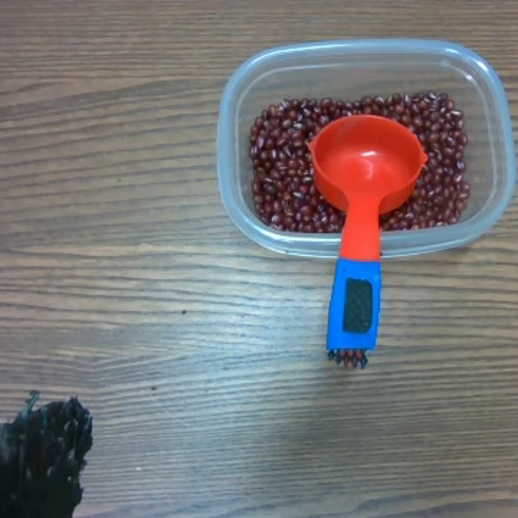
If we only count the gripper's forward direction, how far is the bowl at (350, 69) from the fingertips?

Looks like 218 millimetres.

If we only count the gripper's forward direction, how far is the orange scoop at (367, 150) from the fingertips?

Looks like 224 millimetres.

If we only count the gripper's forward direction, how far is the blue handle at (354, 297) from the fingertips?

Looks like 119 millimetres.

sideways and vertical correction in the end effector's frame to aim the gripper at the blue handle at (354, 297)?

To line the gripper up with the blue handle at (354, 297) in its own frame, it should move 15 millimetres to the right and 36 millimetres down.

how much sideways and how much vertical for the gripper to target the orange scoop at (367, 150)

28 millimetres to the right and 10 millimetres up in the gripper's frame.

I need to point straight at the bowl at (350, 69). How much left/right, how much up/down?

Slide 16 millimetres to the right and 58 millimetres up.

